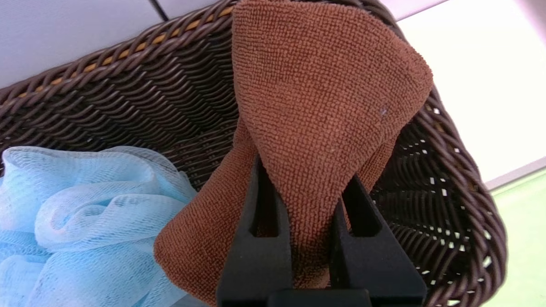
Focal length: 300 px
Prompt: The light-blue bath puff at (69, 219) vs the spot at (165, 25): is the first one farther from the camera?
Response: no

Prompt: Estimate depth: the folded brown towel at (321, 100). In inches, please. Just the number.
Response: 3.6

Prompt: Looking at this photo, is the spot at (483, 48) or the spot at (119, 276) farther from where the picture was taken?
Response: spot at (483, 48)

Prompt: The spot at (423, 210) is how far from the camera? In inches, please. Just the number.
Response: 6.6

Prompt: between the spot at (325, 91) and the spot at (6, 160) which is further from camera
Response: spot at (6, 160)

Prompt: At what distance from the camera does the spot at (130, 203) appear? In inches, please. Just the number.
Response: 5.9

